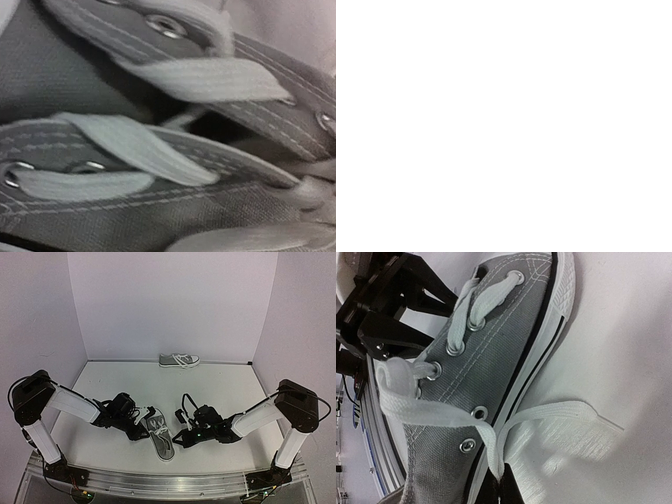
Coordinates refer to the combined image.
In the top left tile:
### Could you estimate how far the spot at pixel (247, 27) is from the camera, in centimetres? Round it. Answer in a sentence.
The depth of the spot at pixel (247, 27) is 15 cm.

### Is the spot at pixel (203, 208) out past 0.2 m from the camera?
no

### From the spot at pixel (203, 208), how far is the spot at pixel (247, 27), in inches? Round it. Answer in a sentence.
The spot at pixel (247, 27) lies at a distance from the spot at pixel (203, 208) of about 4 in.

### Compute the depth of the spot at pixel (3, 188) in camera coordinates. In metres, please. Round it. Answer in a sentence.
The spot at pixel (3, 188) appears at a camera distance of 0.07 m.

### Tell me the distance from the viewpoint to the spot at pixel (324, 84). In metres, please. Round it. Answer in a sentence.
The distance between the lens and the spot at pixel (324, 84) is 0.08 m.

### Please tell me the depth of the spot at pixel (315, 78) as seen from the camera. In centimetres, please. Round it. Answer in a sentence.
From the lens, the spot at pixel (315, 78) is about 8 cm away.

